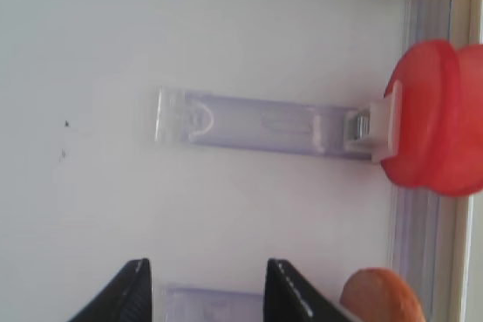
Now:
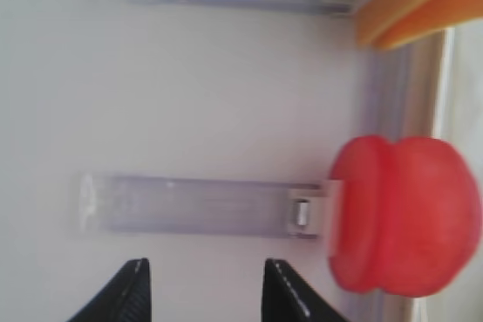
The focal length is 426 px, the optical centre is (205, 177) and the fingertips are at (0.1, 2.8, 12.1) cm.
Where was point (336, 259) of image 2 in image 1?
[394, 161]
